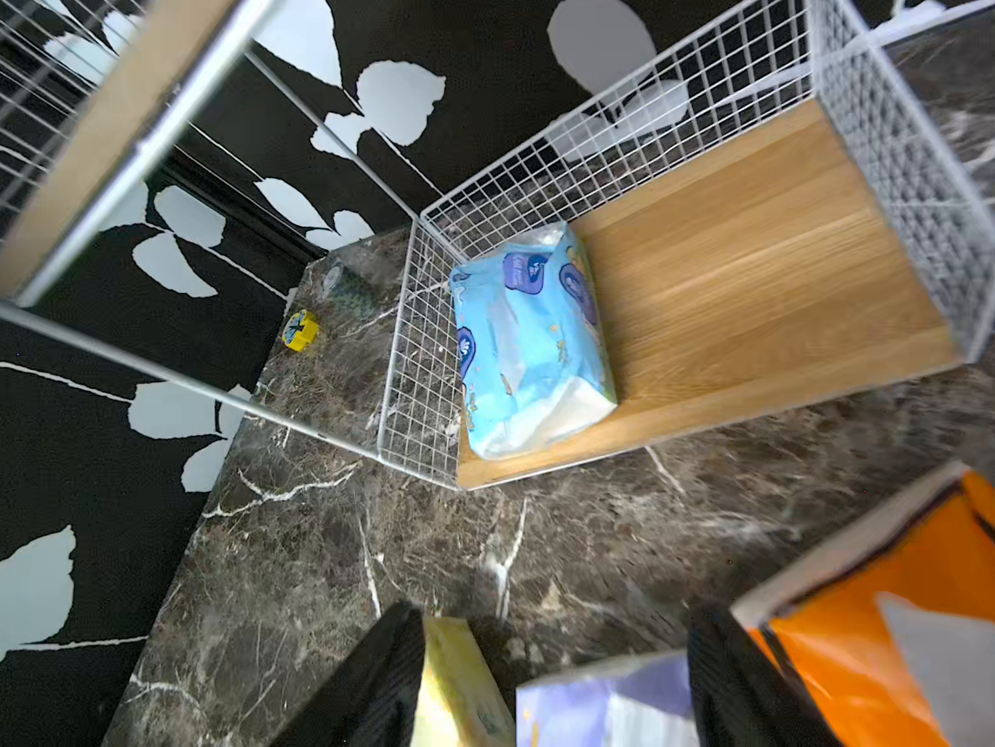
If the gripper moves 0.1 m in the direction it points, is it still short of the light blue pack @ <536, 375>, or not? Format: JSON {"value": true}
